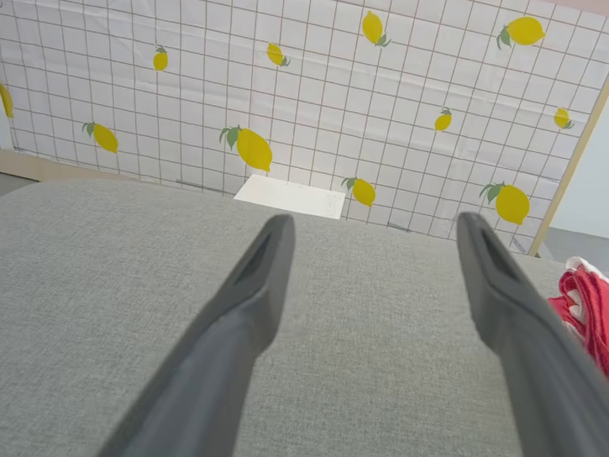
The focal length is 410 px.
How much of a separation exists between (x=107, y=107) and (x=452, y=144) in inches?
29.40

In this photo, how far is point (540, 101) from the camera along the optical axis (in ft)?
2.418

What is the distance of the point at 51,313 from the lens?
0.277 metres

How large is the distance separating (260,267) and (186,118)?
2.907ft

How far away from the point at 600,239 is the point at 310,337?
1.131 m

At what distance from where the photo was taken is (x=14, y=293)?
29.0 cm

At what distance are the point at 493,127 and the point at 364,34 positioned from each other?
317 mm

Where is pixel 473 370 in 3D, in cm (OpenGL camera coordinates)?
(10.9, -9.1, -25.9)

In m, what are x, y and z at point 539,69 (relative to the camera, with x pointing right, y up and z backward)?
(0.447, 0.305, -0.709)

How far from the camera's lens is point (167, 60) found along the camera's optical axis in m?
0.841

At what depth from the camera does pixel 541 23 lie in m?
0.670

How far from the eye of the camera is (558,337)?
65mm

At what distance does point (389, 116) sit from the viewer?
813mm

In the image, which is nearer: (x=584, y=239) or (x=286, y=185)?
(x=286, y=185)

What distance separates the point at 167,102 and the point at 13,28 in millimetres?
340

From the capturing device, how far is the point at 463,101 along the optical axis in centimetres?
76.7

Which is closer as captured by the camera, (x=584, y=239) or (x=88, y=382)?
(x=88, y=382)

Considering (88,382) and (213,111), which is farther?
(213,111)

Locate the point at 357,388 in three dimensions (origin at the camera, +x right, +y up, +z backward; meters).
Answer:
(0.031, -0.092, -0.241)

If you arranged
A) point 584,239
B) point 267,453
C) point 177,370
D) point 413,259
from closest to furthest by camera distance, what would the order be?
point 177,370 → point 267,453 → point 413,259 → point 584,239

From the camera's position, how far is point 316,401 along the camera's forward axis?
23.3 centimetres

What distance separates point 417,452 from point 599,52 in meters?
0.806

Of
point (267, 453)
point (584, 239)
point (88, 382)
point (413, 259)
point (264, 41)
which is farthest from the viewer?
point (584, 239)
